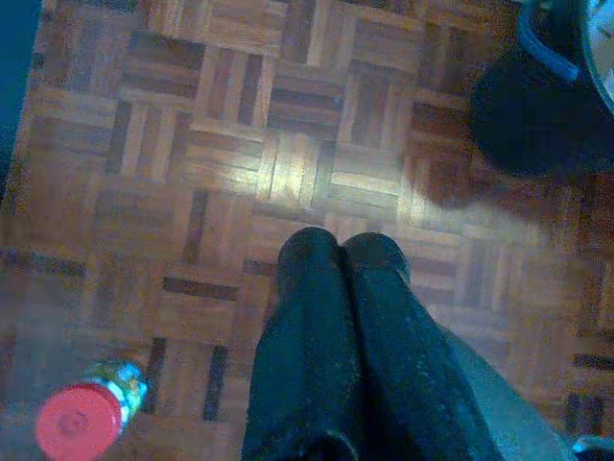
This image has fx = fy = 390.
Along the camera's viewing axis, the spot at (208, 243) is 0.626 m out.
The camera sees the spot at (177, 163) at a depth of 0.626 m.
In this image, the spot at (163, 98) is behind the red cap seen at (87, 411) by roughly 0.124 m.
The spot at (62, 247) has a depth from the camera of 0.610 m.
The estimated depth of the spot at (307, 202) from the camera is 0.640 m.
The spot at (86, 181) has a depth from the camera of 0.615 m.
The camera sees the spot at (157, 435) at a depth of 0.616 m.
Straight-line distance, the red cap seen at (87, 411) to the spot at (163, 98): 0.471 m.
